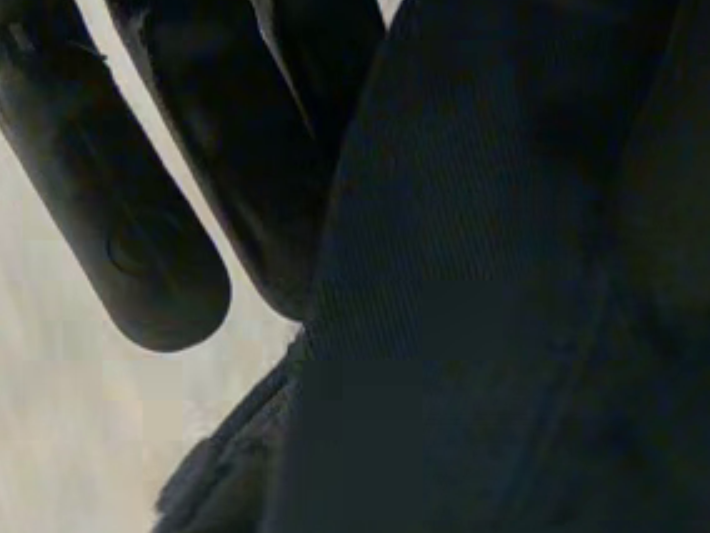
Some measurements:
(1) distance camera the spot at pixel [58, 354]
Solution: Looking through the camera, the spot at pixel [58, 354] is about 0.534 meters away.
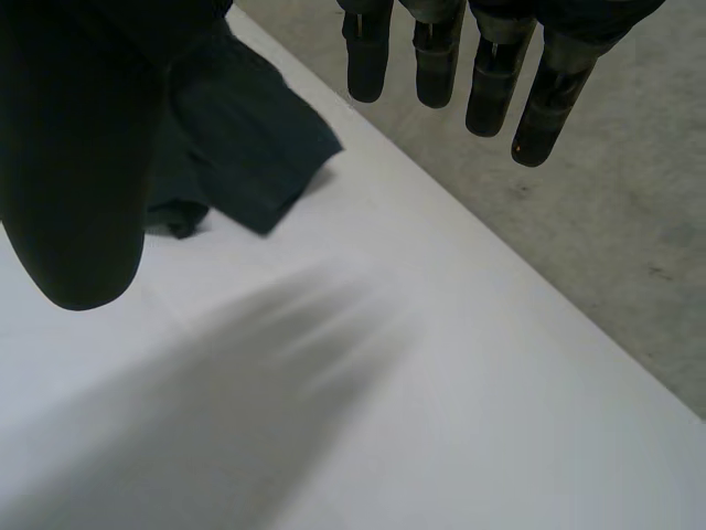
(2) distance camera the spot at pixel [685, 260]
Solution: Looking through the camera, the spot at pixel [685, 260] is about 0.554 meters away.
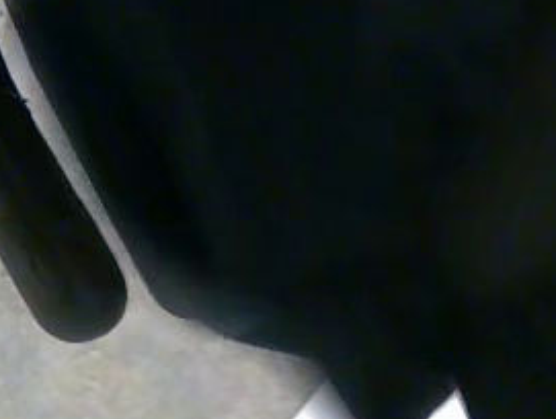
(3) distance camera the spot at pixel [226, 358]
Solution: Looking through the camera, the spot at pixel [226, 358] is about 0.555 meters away.
